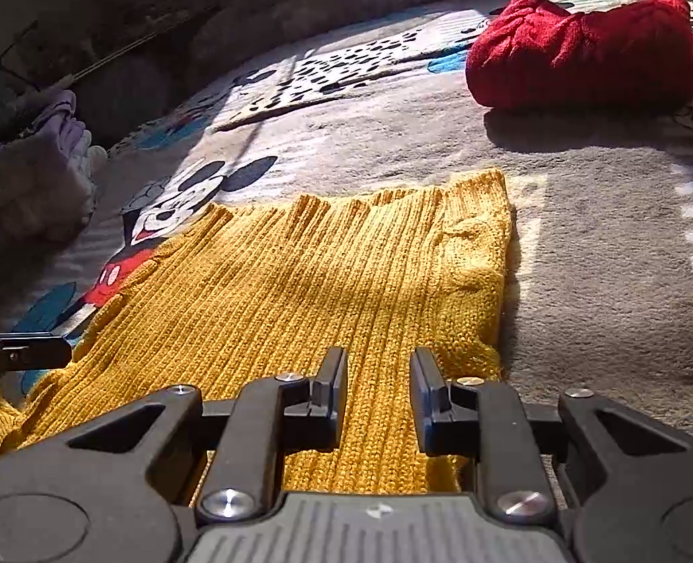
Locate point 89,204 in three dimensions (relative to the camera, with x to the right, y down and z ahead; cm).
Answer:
(-35.1, -9.7, 61.3)

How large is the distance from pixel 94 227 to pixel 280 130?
0.871 ft

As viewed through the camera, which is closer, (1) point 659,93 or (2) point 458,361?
(2) point 458,361

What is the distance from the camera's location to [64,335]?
36.5cm

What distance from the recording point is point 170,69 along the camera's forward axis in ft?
5.360

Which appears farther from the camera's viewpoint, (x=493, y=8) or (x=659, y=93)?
(x=493, y=8)

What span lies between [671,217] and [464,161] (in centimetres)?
16.3

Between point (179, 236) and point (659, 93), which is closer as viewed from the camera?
point (659, 93)

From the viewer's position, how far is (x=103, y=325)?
1.059 feet

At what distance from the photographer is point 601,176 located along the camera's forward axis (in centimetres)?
27.7

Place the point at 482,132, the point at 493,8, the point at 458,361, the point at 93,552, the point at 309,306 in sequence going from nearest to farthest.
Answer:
the point at 93,552
the point at 458,361
the point at 309,306
the point at 482,132
the point at 493,8

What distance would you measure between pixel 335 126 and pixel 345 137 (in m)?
0.041

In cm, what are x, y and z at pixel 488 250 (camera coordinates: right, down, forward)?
(6.9, -1.5, 23.7)

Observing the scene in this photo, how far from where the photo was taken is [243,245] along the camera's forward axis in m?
0.342

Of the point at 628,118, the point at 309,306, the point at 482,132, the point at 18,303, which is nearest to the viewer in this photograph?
the point at 309,306

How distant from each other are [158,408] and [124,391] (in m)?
0.200

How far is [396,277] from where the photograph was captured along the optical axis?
0.843 ft

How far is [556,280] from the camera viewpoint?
224mm

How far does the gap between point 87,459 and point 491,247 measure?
210 mm

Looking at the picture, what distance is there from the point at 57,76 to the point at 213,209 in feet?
5.941

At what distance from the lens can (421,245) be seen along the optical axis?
271mm

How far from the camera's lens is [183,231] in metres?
0.399

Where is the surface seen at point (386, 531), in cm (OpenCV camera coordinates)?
(0.4, 3.0, 5.5)
